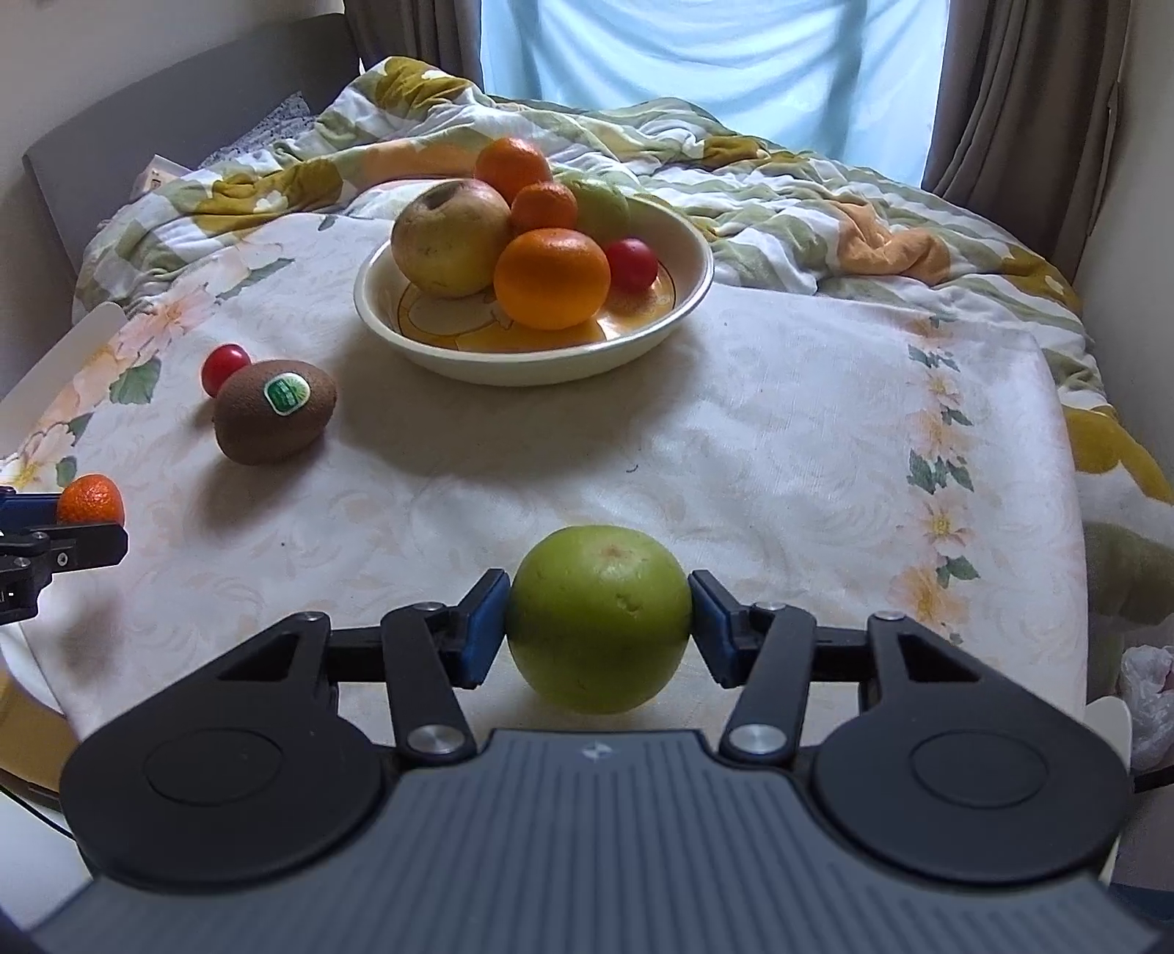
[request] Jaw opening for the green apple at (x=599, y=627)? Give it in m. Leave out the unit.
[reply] 0.042
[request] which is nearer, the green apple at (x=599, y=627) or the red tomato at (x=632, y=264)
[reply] green apple
